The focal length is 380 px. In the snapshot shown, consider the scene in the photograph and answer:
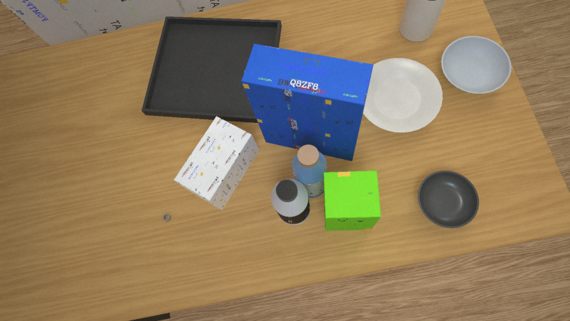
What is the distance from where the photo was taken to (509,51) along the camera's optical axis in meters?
1.68

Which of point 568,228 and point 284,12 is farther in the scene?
point 284,12

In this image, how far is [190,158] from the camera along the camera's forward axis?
2.049 feet

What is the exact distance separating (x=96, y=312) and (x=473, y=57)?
815mm

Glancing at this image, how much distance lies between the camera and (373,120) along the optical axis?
2.222ft

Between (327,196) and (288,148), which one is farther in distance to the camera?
(288,148)

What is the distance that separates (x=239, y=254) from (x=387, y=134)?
13.30 inches

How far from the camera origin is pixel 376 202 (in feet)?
1.73

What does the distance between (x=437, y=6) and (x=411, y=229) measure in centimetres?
38.1

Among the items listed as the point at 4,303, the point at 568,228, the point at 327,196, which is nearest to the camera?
the point at 327,196

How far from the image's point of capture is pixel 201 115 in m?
0.72

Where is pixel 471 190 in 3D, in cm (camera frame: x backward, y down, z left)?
(-62.2, 4.9, -30.7)

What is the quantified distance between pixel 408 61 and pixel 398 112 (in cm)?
10.0

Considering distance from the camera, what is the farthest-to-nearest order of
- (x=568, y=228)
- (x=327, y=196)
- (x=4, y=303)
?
(x=4, y=303) > (x=568, y=228) > (x=327, y=196)

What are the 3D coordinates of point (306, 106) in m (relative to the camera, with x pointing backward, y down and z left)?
(-0.515, -0.073, -0.030)

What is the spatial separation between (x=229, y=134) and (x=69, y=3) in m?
0.67

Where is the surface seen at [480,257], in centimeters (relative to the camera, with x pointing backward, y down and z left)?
(-142.2, 36.5, -73.5)

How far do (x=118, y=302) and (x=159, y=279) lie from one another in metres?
0.08

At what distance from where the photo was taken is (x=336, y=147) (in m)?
0.63

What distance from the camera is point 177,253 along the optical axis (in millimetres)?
656

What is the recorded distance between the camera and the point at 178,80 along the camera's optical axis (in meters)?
0.76

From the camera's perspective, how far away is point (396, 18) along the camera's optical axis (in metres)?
0.76
